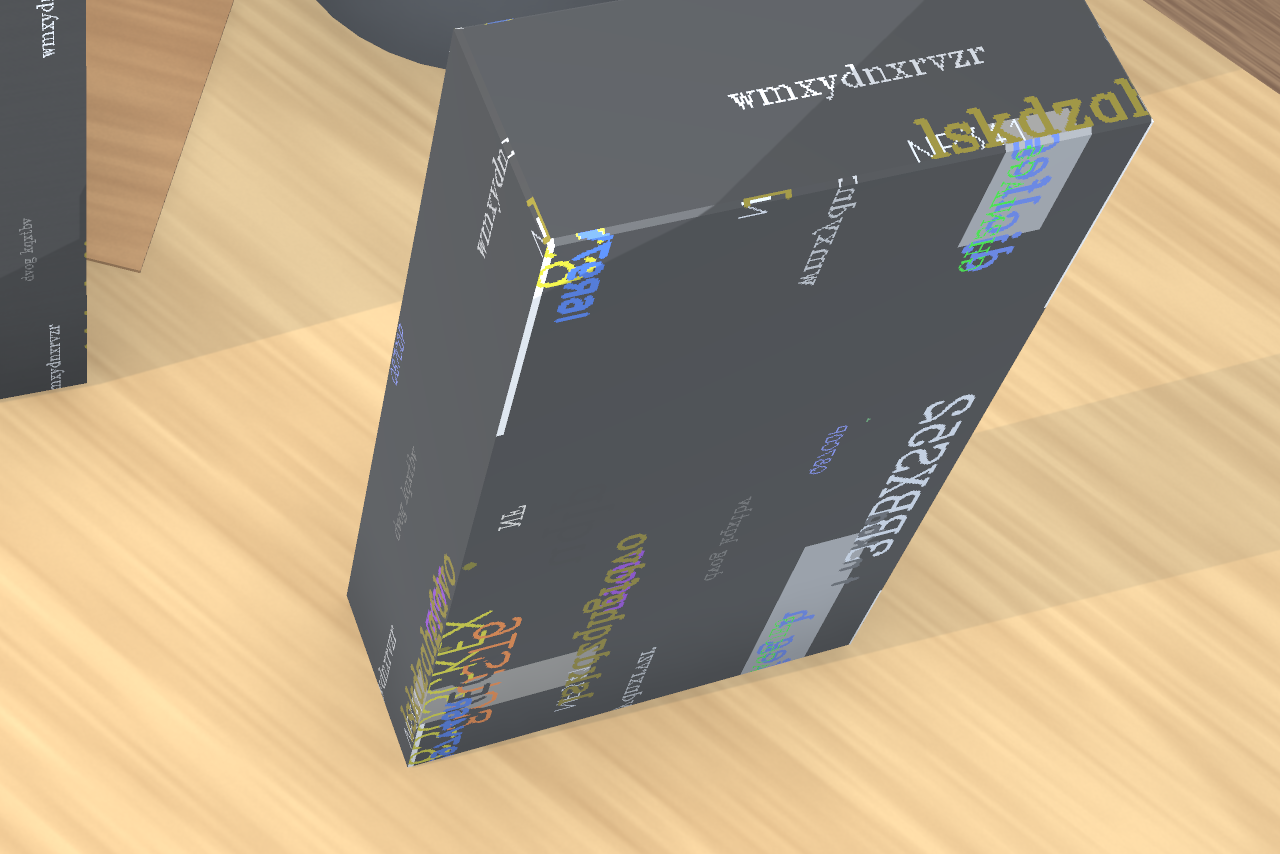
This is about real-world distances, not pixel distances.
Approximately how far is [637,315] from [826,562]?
120 millimetres

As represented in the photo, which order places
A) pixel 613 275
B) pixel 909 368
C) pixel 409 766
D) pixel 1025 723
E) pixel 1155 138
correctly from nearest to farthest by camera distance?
pixel 613 275, pixel 909 368, pixel 409 766, pixel 1025 723, pixel 1155 138

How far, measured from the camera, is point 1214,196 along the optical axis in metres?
0.586

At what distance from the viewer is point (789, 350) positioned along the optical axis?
0.381 meters

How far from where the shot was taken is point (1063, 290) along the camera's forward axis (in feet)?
1.848

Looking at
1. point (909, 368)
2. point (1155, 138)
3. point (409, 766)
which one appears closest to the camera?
point (909, 368)

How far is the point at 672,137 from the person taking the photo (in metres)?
0.342

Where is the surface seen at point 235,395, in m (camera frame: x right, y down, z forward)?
(-0.083, -0.006, 0.509)

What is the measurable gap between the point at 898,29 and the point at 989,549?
0.187m

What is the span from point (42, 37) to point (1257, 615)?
278 millimetres

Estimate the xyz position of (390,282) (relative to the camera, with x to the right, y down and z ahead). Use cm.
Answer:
(-5.3, -3.1, 53.0)

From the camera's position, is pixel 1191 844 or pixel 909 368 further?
pixel 1191 844

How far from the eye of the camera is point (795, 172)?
0.342 meters

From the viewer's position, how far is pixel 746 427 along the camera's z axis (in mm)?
399

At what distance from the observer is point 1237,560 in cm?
53.4

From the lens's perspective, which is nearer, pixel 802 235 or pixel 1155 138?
pixel 802 235

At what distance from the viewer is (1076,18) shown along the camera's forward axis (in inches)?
14.46

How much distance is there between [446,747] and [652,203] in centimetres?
16.8

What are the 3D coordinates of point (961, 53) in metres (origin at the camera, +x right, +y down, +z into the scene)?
(0.046, -0.054, 0.359)

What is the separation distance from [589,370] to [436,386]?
0.040 meters

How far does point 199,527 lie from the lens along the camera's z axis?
492 mm

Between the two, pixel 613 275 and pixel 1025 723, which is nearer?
pixel 613 275

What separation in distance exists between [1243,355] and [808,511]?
16.8 cm
